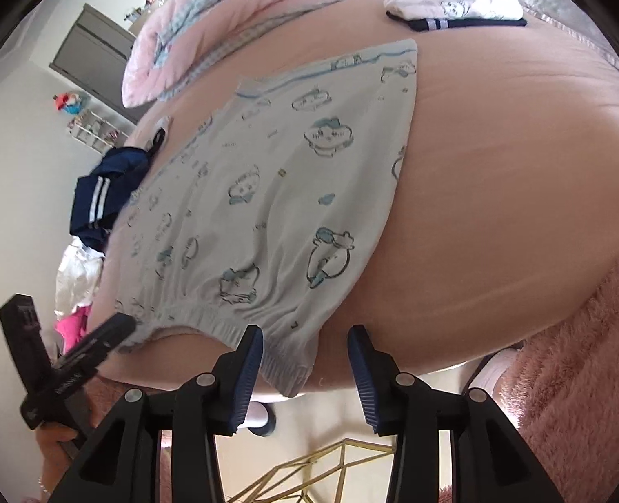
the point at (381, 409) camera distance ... 2.5 in.
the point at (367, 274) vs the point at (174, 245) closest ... The point at (367, 274).
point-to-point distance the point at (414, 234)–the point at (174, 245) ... 8.4 in.
